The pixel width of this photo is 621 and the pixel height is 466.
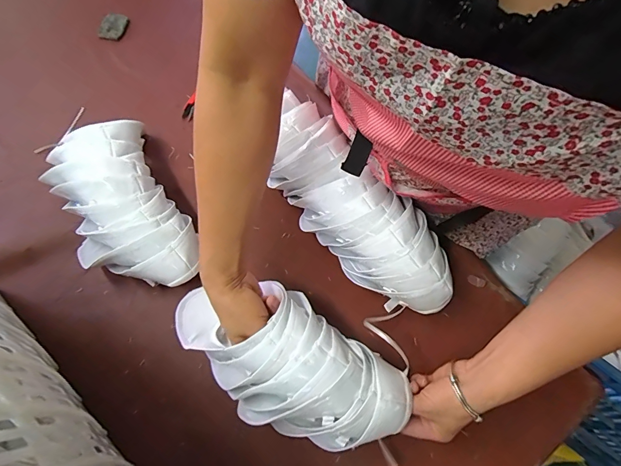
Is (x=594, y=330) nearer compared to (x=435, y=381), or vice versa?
(x=594, y=330)

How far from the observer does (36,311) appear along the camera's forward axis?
52.2cm

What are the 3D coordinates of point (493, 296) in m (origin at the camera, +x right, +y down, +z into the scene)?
(0.282, 0.098, 0.568)

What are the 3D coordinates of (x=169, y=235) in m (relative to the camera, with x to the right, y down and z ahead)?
(-0.196, 0.003, 0.512)

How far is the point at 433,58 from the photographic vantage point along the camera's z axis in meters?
0.183

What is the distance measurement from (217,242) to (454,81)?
28.2 cm

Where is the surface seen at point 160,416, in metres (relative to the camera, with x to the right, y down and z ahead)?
(-0.200, 0.245, 0.491)

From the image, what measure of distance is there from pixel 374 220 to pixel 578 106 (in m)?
0.322

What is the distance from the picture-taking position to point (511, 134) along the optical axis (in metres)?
0.204

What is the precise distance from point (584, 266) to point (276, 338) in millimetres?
323

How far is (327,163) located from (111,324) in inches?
15.24

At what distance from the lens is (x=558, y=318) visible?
14.28 inches

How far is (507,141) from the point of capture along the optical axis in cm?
20.9

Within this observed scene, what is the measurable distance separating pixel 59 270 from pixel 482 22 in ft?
2.037

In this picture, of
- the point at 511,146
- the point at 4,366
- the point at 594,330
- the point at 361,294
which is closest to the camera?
the point at 511,146

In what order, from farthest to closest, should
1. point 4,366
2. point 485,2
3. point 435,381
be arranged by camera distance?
point 435,381, point 4,366, point 485,2

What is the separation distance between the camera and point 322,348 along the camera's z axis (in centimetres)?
42.2

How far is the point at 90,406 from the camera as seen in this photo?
47.4 centimetres

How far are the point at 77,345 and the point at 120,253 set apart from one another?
146 mm

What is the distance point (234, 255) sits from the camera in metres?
0.411

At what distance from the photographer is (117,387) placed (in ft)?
1.610

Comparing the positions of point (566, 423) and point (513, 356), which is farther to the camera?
point (566, 423)

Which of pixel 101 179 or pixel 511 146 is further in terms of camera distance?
pixel 101 179
